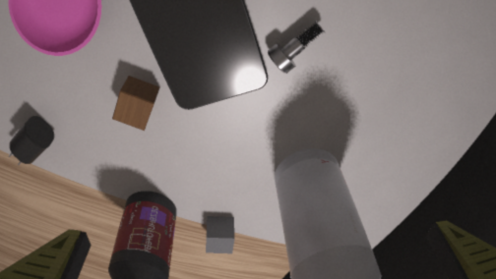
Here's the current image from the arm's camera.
Query: Lateral offset direction of the bowl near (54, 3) relative to the TCP: left or right?
[a] left
[b] right
Result: [a] left
Query: Lateral offset direction of the block near (219, 235) relative to the TCP: left or right?
[a] right
[b] left
Result: [b] left
Query: Lateral offset direction of the plug relative to the TCP: left or right?
[a] right
[b] left
Result: [b] left
Query: Lateral offset direction of point (487, 67) relative to the TCP: left or right?
[a] right
[b] left
Result: [a] right
Query: Lateral offset direction of the bottle near (143, 252) relative to the TCP: left or right?
[a] right
[b] left
Result: [b] left
Query: Lateral offset direction of the cube near (135, 102) relative to the TCP: left or right?
[a] left
[b] right
Result: [a] left
Query: Lateral offset, tool tip to the bolt?
[a] 0.034 m left
[b] 0.034 m right
Result: [b] 0.034 m right
Query: How far must the arm move sideways so the gripper is aligned with the bottle near (327, 248)?
[a] 0.056 m right
[b] 0.056 m left
Result: [a] 0.056 m right
